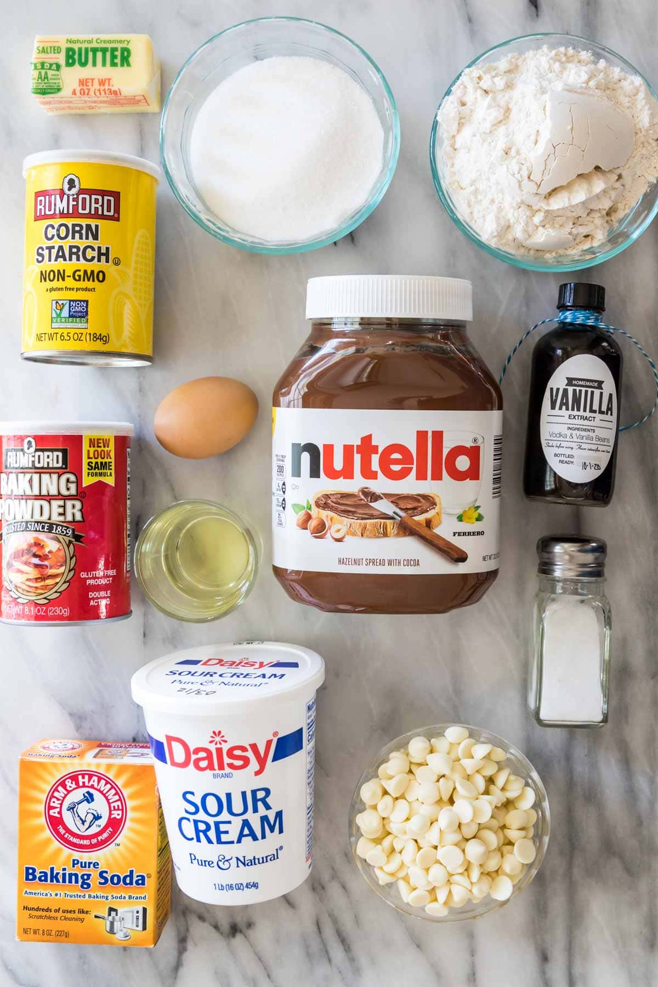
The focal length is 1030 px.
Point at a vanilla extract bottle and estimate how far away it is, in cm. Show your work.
Location: (574, 406)
Edges: (568, 503), (582, 283)
Size in the image = sqrt((582 - 568)**2 + (503 - 283)**2) = 220 px
Actual size ~ 12.1 cm
Distance = focal length * actual size / size in the image = 1030 * 12.1 / 220 = 56.6 cm
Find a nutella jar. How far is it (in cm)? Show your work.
Location: (387, 450)
Edges: (385, 613), (391, 276)
Size in the image = sqrt((391 - 385)**2 + (613 - 276)**2) = 337 px
Actual size ~ 18.1 cm
Distance = focal length * actual size / size in the image = 1030 * 18.1 / 337 = 55.3 cm
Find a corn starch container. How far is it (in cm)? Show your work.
Location: (89, 257)
Edges: (89, 151), (89, 362)
Size in the image = 362 - 151 = 211 px
Actual size ~ 11.6 cm
Distance = focal length * actual size / size in the image = 1030 * 11.6 / 211 = 56.6 cm
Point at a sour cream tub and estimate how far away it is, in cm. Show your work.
Location: (234, 764)
Edges: (226, 646), (244, 904)
Size in the image = sqrt((244 - 226)**2 + (904 - 646)**2) = 259 px
Actual size ~ 14.1 cm
Distance = focal length * actual size / size in the image = 1030 * 14.1 / 259 = 56.1 cm
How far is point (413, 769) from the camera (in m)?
0.59
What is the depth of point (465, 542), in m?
0.56
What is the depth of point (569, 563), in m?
0.57
